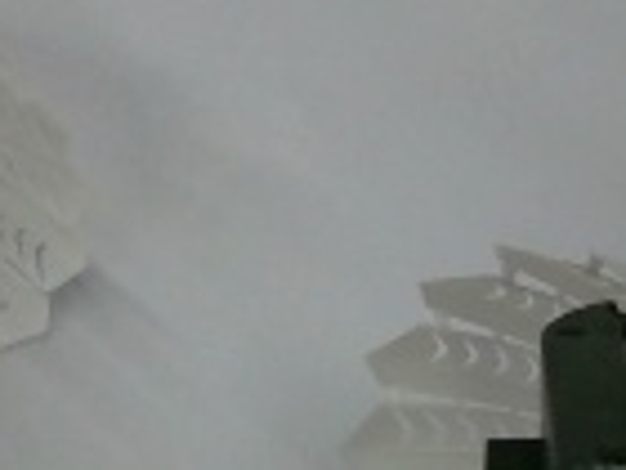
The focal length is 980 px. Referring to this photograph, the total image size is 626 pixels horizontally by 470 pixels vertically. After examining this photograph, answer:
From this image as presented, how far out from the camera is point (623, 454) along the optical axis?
0.248ft

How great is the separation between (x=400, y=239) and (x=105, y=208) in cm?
4.9

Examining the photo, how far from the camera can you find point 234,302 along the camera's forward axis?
0.539ft

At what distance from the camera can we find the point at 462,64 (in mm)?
185

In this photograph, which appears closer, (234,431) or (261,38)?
(234,431)

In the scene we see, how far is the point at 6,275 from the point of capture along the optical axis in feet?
0.559

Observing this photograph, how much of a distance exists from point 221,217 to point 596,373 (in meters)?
0.095

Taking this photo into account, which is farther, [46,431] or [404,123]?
[404,123]

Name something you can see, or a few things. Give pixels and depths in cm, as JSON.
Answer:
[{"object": "shuttlecock", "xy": [485, 409], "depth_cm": 14.4}]

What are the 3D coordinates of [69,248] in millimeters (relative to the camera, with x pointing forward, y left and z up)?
(172, 38, -3)

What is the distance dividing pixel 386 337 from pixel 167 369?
0.034 meters

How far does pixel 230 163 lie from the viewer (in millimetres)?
178

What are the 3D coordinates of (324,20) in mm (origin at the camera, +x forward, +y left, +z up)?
(193, -3, 40)

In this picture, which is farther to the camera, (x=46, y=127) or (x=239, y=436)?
(x=46, y=127)

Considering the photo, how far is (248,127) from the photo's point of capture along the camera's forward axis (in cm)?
18.2

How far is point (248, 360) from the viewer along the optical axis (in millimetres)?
159

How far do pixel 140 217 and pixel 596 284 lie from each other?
0.253 ft

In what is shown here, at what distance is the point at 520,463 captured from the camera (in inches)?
3.42
